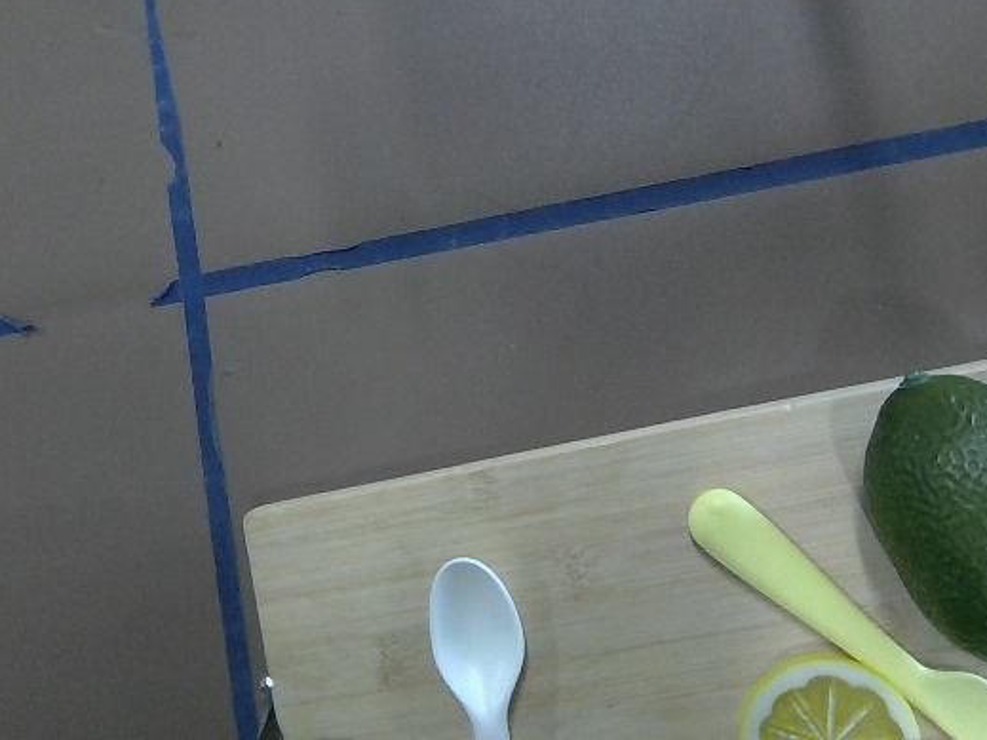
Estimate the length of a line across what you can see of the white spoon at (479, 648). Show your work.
True span ≈ 3.3 cm
Endpoints: (432, 648), (523, 648)
Span in pixels = 523 - 432 = 91 px
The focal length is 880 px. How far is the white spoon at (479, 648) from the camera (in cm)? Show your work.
Distance from the camera = focal length * true span / span in pixels = 880 * 3.3 / 91 = 31.9 cm
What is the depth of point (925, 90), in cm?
32.8
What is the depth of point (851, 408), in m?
0.311
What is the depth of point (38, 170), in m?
0.380
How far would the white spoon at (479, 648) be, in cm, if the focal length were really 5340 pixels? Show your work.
Distance from the camera = focal length * true span / span in pixels = 5340 * 3.3 / 91 = 193.6 cm
